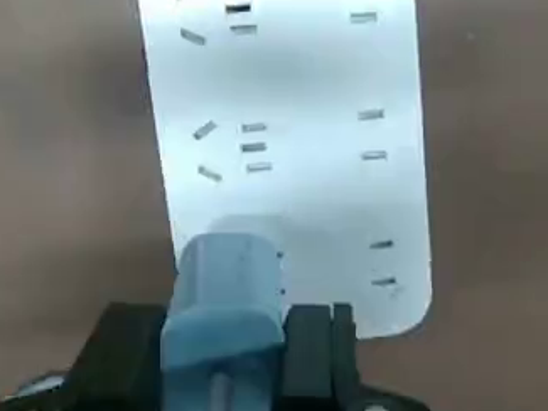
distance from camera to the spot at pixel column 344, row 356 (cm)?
12.7 centimeters

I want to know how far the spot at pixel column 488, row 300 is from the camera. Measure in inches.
9.4 inches

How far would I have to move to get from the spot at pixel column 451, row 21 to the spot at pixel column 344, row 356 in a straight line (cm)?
12.6 centimeters

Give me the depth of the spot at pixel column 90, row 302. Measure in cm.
23.6 centimeters

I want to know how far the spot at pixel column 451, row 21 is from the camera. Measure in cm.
20.6 centimeters

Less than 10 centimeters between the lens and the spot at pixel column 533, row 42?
no

